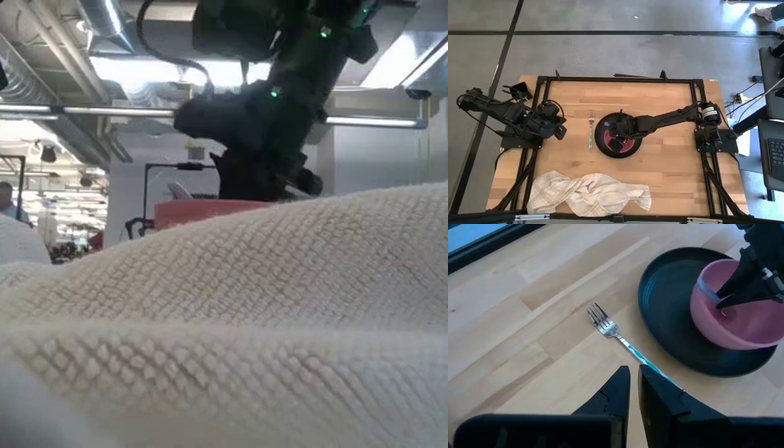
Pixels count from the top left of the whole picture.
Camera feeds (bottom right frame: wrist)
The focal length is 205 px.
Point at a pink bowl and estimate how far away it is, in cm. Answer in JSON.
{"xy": [740, 309], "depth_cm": 34.8}
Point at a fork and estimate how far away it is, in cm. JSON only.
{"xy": [627, 344], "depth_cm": 33.5}
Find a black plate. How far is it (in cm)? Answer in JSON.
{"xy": [671, 293], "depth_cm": 37.4}
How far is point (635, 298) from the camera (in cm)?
37.3
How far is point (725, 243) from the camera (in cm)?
45.3
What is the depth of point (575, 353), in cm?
32.4
